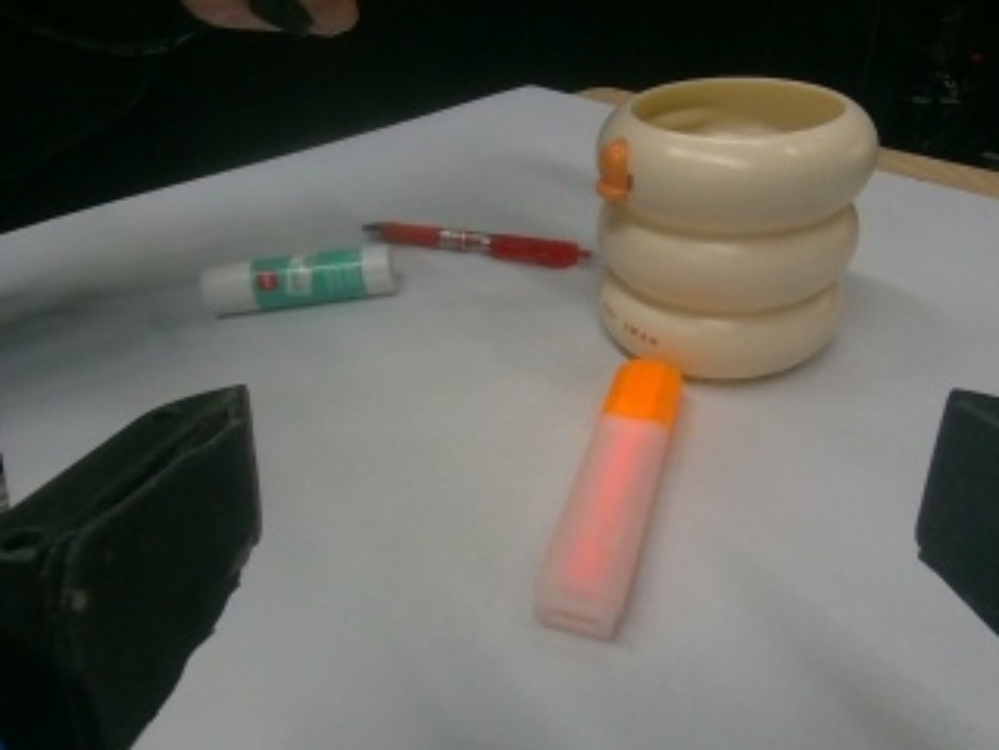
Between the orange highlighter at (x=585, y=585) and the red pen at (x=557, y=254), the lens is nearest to the orange highlighter.
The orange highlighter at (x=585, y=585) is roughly 2.6 cm across.
